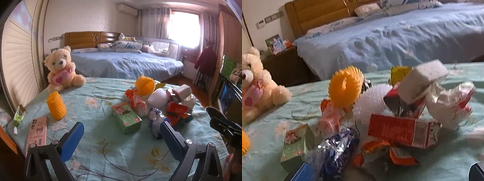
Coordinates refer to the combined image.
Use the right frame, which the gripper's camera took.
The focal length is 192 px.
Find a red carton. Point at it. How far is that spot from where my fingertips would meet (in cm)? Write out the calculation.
Where the fingertips would meet: pixel (390, 161), depth: about 12.9 cm
Red carton: pixel (404, 133), depth: about 21.6 cm
Ahead = object depth - fingertip depth = 21.6 - 12.9 = 8.7 cm
Right of the fingertips: about 1.6 cm
Down from the fingertips: about -0.8 cm
Straight-line distance = sqrt(ahead^2 + right^2 + down^2) = sqrt(8.7^2 + 1.6^2 + (-0.8)^2) = 8.9 cm
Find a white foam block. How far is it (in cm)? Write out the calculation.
Pixel: (426, 77)
Opposite edges: (412, 69), (427, 88)
Size in pixels = sqrt((427 - 412)^2 + (88 - 69)^2) = 24 px
Actual size: about 3.0 cm
Depth = focal length * actual size / size in pixels = 192 * 3.0 / 24 = 24.0 cm
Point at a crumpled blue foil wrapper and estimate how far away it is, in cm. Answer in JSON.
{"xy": [336, 156], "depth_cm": 22.3}
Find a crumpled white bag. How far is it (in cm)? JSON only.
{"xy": [451, 100], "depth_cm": 22.3}
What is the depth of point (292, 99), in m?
0.497
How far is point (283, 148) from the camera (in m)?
0.316
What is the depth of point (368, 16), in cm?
213.8
